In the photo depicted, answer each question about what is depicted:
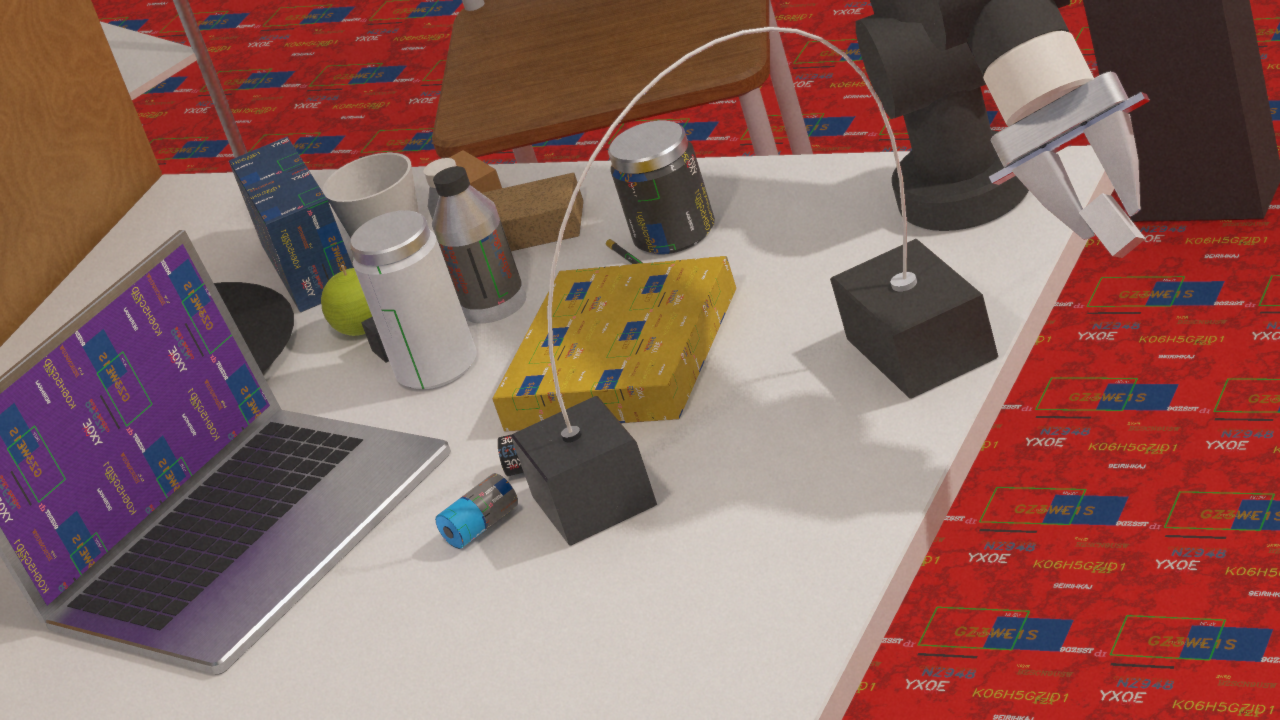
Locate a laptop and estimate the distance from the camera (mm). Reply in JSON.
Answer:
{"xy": [178, 475], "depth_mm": 2582}

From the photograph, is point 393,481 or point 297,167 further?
point 297,167

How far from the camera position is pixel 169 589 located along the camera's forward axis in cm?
246.7

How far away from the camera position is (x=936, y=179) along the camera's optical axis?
8.632ft

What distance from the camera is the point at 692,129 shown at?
4.70m

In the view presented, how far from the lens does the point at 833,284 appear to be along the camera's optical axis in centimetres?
249.1

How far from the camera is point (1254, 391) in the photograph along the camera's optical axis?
12.181 ft

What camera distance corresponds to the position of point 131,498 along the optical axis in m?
2.55

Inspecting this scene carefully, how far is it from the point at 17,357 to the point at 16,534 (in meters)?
0.48

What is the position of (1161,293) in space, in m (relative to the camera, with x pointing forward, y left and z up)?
(3.953, -0.679, 0.087)

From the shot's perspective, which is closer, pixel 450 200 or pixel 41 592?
pixel 41 592

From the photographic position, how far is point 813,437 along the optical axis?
2419mm

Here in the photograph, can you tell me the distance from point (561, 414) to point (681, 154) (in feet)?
1.19

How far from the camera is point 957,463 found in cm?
235.0

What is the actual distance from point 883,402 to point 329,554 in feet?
1.52

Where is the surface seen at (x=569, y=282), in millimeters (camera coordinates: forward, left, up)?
(2664, 62, 68)

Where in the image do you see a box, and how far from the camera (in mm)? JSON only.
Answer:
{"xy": [291, 220], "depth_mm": 2785}

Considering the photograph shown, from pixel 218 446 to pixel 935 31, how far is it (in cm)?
76.3

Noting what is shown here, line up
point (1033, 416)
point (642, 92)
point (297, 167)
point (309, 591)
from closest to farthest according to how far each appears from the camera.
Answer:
point (642, 92) → point (309, 591) → point (297, 167) → point (1033, 416)
